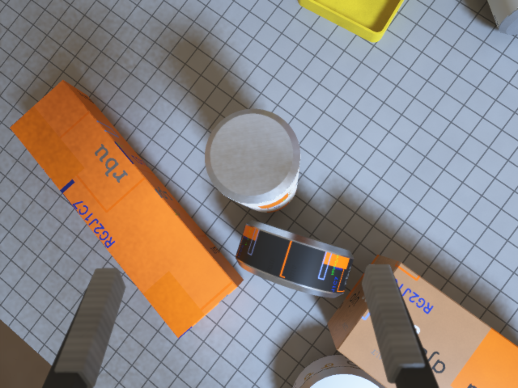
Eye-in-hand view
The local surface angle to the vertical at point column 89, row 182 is 90°.
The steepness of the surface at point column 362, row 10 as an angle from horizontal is 0°.
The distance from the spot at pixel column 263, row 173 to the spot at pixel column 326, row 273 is 9 centimetres.
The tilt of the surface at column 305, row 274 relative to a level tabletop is 12°.
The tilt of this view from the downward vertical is 7°.
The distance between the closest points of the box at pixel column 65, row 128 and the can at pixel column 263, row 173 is 5 centimetres.
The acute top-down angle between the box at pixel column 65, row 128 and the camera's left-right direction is 49°.
